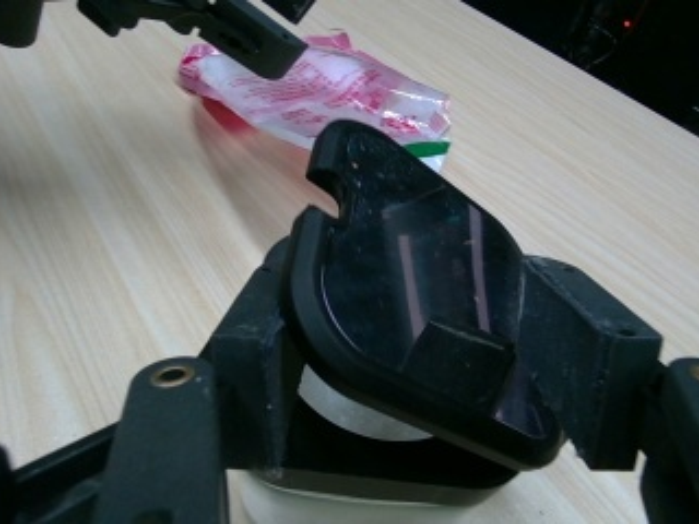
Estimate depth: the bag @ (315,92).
Around 0.31 m
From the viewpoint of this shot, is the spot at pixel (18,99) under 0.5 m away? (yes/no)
Yes
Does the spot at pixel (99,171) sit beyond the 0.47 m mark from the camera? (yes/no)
No
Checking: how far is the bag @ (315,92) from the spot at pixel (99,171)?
Around 0.14 m
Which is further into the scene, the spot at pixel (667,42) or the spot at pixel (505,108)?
The spot at pixel (667,42)
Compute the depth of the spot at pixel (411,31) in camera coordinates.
Around 0.49 m
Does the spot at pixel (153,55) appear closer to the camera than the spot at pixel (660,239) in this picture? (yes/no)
No
